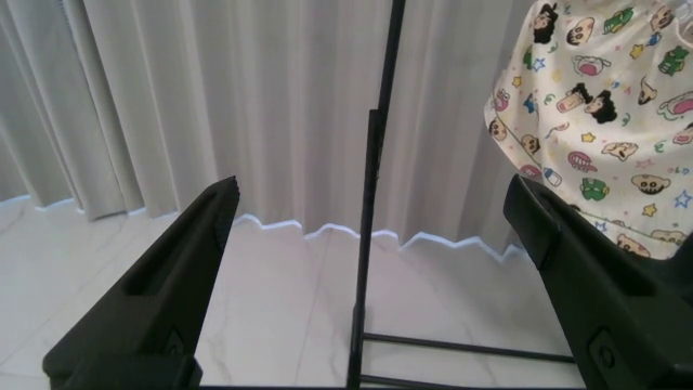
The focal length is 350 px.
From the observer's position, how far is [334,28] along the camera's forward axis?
118.1 cm

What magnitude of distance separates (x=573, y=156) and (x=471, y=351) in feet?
2.249

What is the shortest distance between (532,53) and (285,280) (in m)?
1.033

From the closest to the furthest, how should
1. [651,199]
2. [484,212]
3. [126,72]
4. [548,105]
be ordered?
[651,199]
[548,105]
[126,72]
[484,212]

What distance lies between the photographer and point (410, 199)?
1444 mm

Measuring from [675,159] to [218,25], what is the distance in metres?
1.262

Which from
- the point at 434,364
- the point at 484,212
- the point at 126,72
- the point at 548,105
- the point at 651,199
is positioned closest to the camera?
the point at 651,199

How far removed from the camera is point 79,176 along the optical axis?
4.750 feet

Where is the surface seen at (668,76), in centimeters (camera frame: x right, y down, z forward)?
(51.3, -19.5, 55.1)

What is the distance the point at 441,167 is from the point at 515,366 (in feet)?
2.401

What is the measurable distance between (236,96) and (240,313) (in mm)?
788

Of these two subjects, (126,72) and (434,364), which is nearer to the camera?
(434,364)

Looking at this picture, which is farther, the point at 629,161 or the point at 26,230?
the point at 26,230

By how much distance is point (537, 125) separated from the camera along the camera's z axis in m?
0.748

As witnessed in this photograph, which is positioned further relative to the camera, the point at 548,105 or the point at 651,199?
the point at 548,105

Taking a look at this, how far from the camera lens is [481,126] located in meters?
1.274

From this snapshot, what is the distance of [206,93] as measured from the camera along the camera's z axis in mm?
1283

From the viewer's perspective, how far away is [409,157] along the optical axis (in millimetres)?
1367

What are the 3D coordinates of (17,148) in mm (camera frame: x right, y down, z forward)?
(-1370, -210, 1453)

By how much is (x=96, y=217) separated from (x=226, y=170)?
0.631 meters

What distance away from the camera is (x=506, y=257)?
4.858ft

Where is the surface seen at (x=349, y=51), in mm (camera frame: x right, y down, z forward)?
(16, -510, 1212)

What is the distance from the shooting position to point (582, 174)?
2.209 feet
